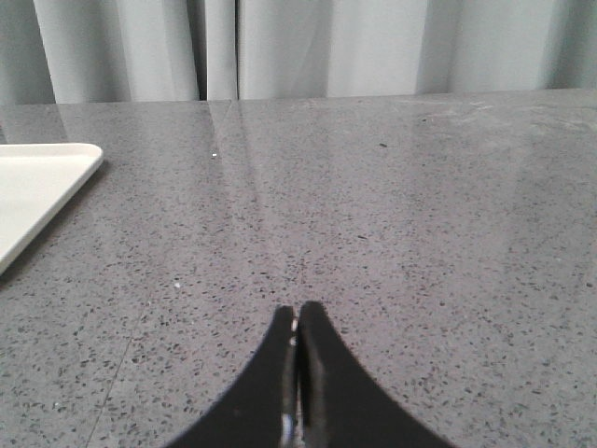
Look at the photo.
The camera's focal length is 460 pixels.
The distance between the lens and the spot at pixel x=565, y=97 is 0.58 m.
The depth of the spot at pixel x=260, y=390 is 0.08 m.
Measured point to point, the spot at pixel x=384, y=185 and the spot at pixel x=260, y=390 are 0.30 m apart.
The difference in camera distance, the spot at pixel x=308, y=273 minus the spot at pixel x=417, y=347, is 0.05 m.
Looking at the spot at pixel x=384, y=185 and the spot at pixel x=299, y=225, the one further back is the spot at pixel x=384, y=185.
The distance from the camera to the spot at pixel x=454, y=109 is 0.54 m.
